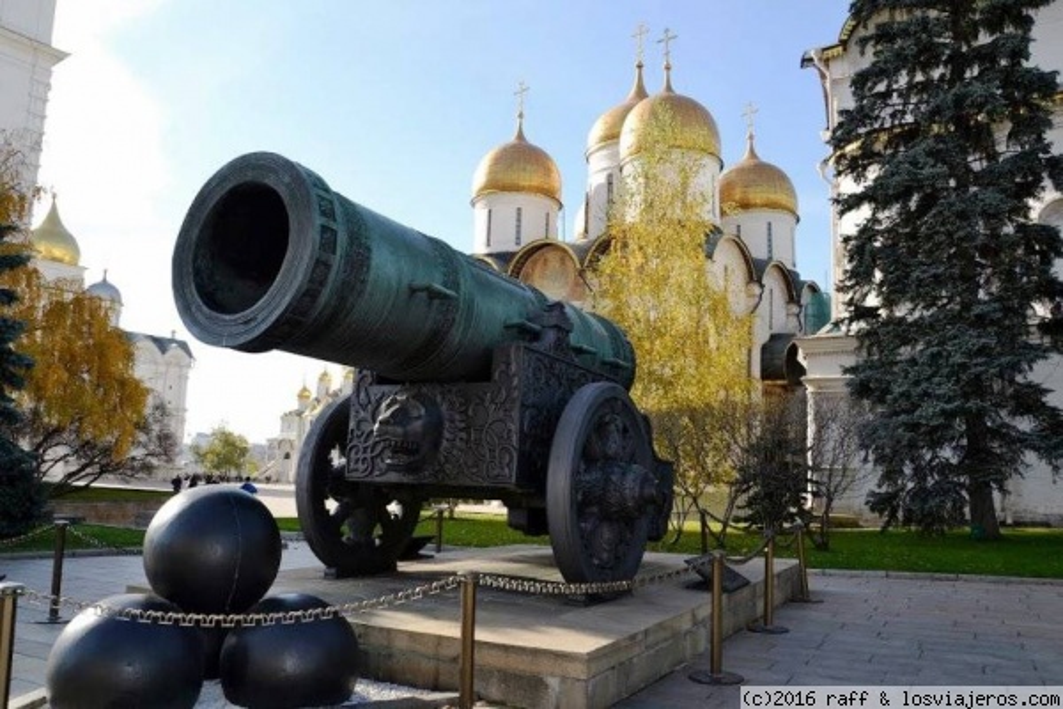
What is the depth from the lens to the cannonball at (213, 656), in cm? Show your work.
Opposite edges: (209, 627), (213, 680)
Physical size across the line of sight ≈ 25.9 cm
Size in the image = sqrt((213 - 209)^2 + (680 - 627)^2) = 53 px
Focal length ≈ 840 px
Distance from the camera = focal length * physical size / size in the image = 840 * 25.9 / 53 = 410.5 cm
